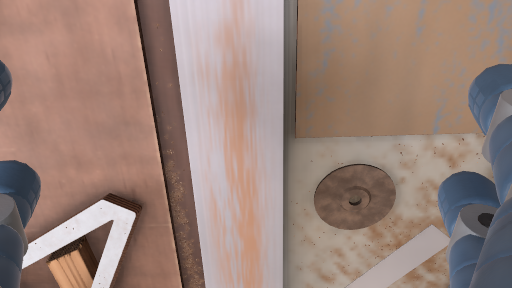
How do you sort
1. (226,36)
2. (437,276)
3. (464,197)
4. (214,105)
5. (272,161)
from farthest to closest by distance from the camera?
(437,276), (272,161), (214,105), (226,36), (464,197)

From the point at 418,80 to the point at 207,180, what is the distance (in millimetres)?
247

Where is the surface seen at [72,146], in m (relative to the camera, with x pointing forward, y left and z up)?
(0.476, 0.200, -0.003)

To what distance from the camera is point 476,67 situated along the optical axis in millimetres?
446

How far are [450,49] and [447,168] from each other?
0.495ft

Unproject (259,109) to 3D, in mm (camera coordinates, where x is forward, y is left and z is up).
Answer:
(434, -3, 34)

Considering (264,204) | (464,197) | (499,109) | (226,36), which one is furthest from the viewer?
(264,204)

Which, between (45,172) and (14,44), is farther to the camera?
(45,172)

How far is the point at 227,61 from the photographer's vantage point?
40.8 centimetres

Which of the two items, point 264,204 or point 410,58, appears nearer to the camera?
point 410,58

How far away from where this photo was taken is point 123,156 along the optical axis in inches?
19.00

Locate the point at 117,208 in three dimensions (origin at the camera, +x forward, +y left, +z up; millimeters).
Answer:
(490, 156, -73)

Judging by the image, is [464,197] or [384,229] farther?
[384,229]

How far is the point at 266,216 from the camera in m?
0.504

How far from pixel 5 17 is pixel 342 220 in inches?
16.93

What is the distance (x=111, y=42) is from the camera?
0.416 metres

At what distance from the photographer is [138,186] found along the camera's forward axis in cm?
50.4

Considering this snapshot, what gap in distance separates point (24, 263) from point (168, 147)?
0.778 ft

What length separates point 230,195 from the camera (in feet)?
1.602

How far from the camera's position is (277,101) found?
42.9 centimetres

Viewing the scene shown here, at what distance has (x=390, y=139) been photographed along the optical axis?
0.496 meters

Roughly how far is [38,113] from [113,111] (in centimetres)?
7.9

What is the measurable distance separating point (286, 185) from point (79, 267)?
0.894ft
